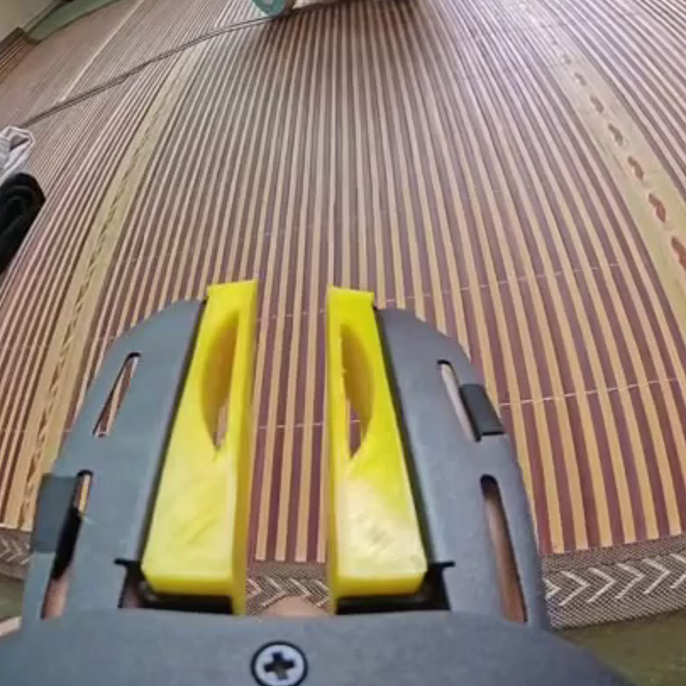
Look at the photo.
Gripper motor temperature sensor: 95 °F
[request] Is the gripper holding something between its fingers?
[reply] No, the space between the fingers is empty.
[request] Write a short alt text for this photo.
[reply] A grey gripper with two yellow fingers points out over a striped brown and tan mat.
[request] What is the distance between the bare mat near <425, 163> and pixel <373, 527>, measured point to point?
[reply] 35.5 centimeters
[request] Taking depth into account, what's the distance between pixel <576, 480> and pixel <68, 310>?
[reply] 42.3 centimeters
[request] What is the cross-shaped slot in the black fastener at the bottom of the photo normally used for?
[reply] It is for fitting a Phillips screwdriver so the screw can be turned.
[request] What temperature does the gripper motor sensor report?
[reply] The gripper motor sensor reports 95 °F.
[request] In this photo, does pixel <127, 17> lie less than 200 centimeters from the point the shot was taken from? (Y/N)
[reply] Y
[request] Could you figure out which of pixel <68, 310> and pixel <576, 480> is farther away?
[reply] pixel <68, 310>
